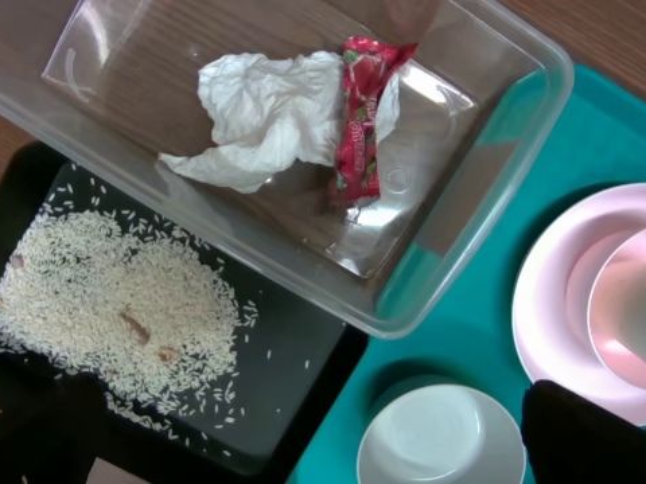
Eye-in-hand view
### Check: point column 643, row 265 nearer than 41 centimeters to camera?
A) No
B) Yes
B

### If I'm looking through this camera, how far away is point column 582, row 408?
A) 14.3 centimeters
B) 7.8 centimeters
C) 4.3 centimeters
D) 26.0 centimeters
B

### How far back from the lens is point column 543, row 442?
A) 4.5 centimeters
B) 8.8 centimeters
B

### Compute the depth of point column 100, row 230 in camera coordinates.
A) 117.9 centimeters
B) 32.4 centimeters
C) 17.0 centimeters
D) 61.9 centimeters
B

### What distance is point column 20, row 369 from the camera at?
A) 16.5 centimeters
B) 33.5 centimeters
B

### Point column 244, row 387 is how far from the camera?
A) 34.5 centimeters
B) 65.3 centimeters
A

